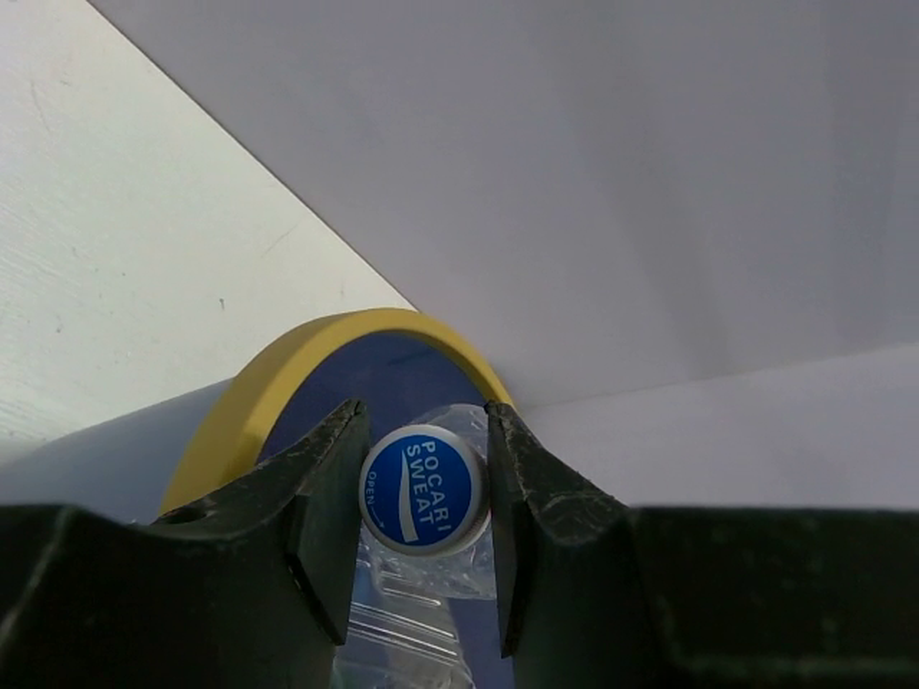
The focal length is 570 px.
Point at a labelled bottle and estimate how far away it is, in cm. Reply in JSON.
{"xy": [422, 494], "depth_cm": 12.4}
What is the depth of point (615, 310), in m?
0.776
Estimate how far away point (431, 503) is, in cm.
12.3
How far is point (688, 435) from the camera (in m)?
0.884
